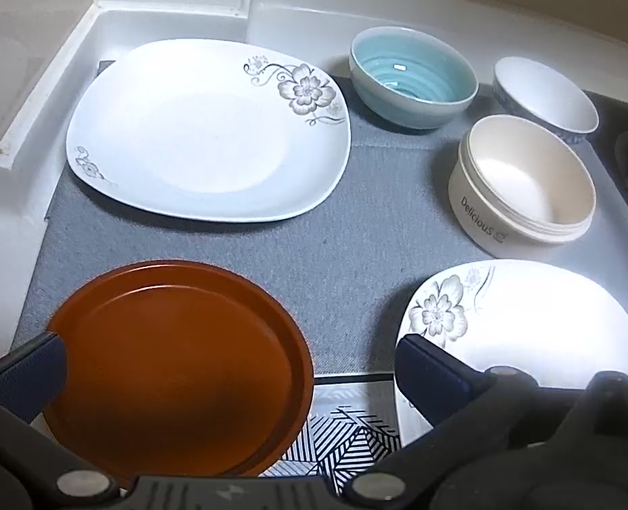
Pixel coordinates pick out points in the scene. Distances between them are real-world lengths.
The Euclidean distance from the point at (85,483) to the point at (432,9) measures 25 in.
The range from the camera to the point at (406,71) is 18 in.
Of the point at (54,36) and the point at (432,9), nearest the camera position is the point at (54,36).
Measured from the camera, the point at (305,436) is 11 in away.
